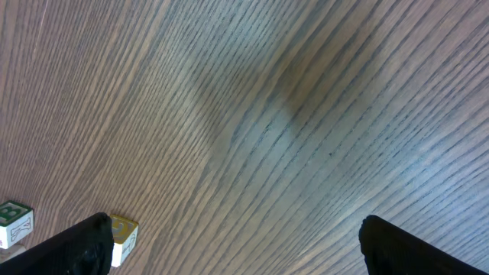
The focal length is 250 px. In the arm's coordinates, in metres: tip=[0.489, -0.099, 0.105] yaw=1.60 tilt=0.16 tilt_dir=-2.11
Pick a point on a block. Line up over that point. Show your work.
Block: at (16, 213)
Where the gripper would land: (261, 134)
Offset right in the image ≈ -0.254 m
Offset up in the image ≈ -0.098 m
Image right, in the arm's axes = (cos(yaw), sin(yaw)) = (cos(1.60), sin(1.60)) = (-0.029, 1.000)
Image up, in the arm's axes = (-sin(yaw), cos(yaw)) = (-1.000, -0.029)
Move = offset right · image right + offset up · image up = -0.254 · (-0.029, 1.000) + (-0.098) · (-1.000, -0.029) = (0.105, -0.251) m
Goal = tip + move = (0.489, -0.099) + (0.105, -0.251) = (0.594, -0.350) m
Length of the move = √(0.105² + (-0.251)²) = 0.272 m
Lined up before the move (within 0.02 m)? 0.272 ≥ 0.02, so no
